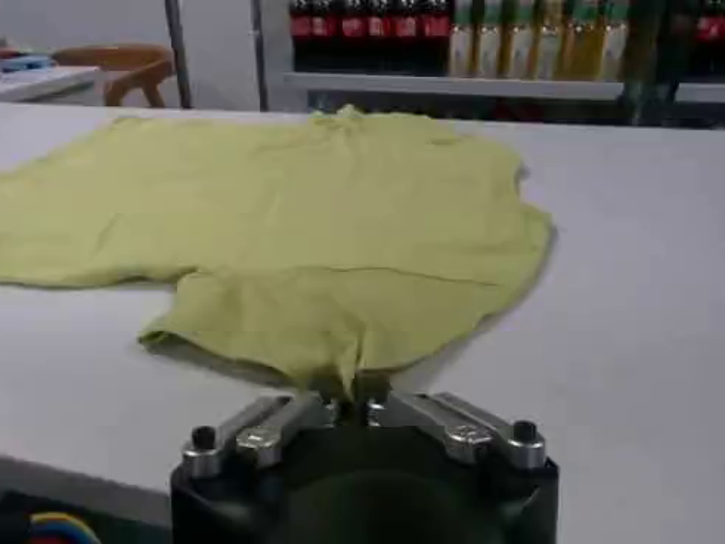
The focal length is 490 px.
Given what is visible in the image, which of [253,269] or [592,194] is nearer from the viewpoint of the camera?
[253,269]

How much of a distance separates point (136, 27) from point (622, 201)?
2146 mm

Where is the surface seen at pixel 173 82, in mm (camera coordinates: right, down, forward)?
(-809, -809, 2053)

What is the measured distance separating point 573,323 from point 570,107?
1.350 metres

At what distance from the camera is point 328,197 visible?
0.433 meters

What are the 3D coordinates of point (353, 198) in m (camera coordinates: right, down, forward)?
(-0.008, -0.064, 0.429)

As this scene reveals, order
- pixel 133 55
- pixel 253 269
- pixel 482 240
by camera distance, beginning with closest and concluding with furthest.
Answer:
pixel 253 269 → pixel 482 240 → pixel 133 55

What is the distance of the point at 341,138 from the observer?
0.579 m

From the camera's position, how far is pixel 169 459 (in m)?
0.198

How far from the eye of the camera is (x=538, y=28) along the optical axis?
1.224 meters

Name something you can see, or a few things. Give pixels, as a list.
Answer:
- cloth (349, 388)

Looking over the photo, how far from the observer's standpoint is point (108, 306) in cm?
29.1

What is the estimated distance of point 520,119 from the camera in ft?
4.682

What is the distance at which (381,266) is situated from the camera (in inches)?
12.91

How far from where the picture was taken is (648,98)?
3.753ft

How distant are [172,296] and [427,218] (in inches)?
8.07

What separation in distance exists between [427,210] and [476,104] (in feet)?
4.016

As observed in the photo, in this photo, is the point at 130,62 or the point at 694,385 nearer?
the point at 694,385
